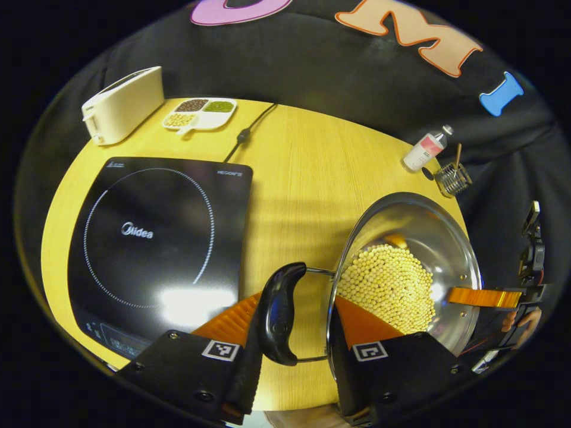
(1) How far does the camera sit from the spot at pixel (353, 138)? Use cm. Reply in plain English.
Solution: The scene depth at the spot at pixel (353, 138) is 44.1 centimetres.
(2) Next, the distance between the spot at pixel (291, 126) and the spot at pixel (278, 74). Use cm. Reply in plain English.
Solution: The distance from the spot at pixel (291, 126) to the spot at pixel (278, 74) is 16.8 centimetres.
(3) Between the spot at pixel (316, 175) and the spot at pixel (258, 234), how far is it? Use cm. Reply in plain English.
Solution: A string stretched from the spot at pixel (258, 234) to the spot at pixel (316, 175) would measure 17.3 centimetres.
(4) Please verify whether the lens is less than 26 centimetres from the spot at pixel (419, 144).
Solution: no
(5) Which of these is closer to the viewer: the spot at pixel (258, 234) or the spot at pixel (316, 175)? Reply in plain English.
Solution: Of the spot at pixel (258, 234) and the spot at pixel (316, 175), nearest the camera position is the spot at pixel (258, 234).
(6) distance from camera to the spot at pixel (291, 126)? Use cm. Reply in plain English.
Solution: The spot at pixel (291, 126) sits 40.2 centimetres from the camera.
